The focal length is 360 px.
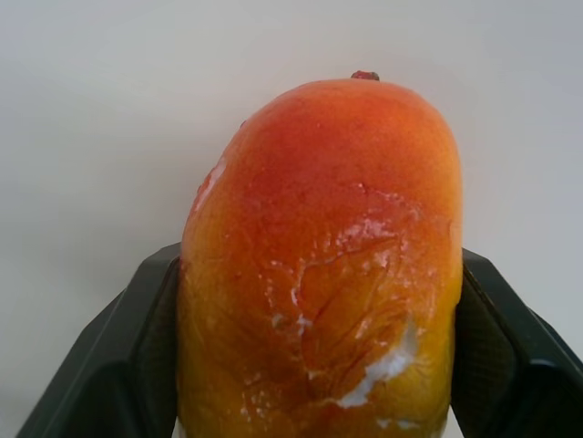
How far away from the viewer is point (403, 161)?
63 mm

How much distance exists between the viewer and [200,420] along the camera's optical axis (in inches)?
2.41

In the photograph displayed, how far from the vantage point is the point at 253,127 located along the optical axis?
68mm

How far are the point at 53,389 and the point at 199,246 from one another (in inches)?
1.21

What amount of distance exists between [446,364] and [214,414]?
4.1cm

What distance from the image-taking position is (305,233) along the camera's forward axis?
0.058 metres

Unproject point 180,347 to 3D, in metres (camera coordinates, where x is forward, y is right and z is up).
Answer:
(0.066, -0.020, -0.024)

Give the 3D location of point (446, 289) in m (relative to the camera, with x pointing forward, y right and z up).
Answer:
(0.062, 0.028, -0.012)

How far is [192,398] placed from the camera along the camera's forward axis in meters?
0.063

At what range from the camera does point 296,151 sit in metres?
0.062

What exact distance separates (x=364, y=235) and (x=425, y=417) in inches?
1.26

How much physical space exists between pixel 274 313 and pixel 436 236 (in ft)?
0.100

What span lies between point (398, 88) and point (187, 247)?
2.07 inches

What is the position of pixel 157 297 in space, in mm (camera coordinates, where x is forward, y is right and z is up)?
(63, -23, -14)

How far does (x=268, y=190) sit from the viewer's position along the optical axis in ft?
0.200

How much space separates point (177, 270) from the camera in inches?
2.81

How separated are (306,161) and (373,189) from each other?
0.040ft

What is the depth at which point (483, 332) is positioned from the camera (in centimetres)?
6.2
